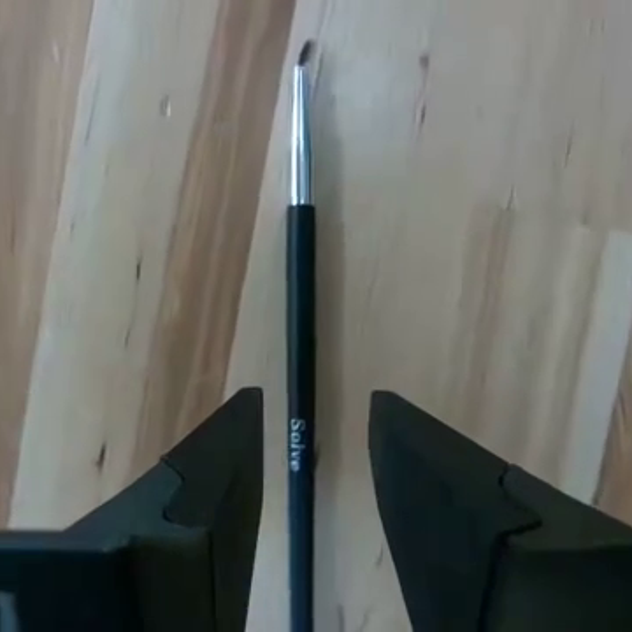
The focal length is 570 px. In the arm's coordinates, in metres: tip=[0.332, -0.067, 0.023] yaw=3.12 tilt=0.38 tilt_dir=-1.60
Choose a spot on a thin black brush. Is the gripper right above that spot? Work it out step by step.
Thin black brush: pixel (299, 264)
Going straight down, the gripper lands at: (320, 410)
Error right in the picture ≈ -0.005 m
Error up in the picture ≈ 0.032 m
Picture right, in the arm's axes = (cos(yaw), sin(yaw)) = (cos(3.12), sin(3.12)) = (-1.000, 0.022)
Picture up, in the arm's axes = (-sin(yaw), cos(yaw)) = (-0.022, -1.000)
Move = error right · picture right + error up · picture up = -0.005 · (-1.000, 0.022) + 0.032 · (-0.022, -1.000) = (0.004, -0.032) m
Goal = tip + move = (0.332, -0.067) + (0.004, -0.032) = (0.336, -0.099) m
Distance to move = √(0.004² + (-0.032)²) = 0.032 m
Lined up (within 0.02 m)? 0.032 ≥ 0.02, so no
